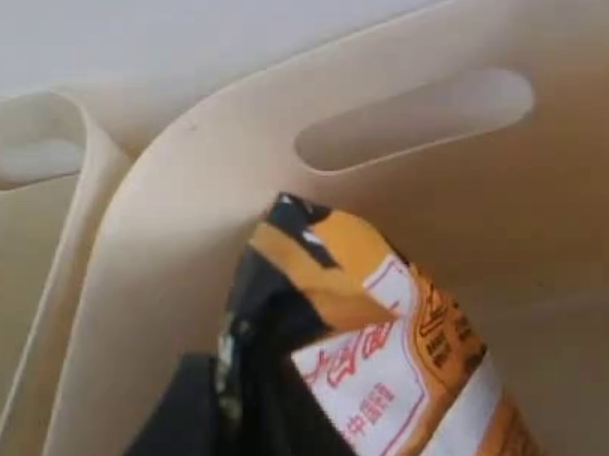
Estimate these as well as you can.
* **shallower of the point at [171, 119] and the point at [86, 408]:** the point at [86, 408]
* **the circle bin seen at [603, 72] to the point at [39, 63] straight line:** 7.5 inches
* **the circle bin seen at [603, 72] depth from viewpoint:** 7.7 inches
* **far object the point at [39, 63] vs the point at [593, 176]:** the point at [39, 63]
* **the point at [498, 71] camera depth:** 8.6 inches
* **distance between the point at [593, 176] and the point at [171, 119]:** 5.9 inches
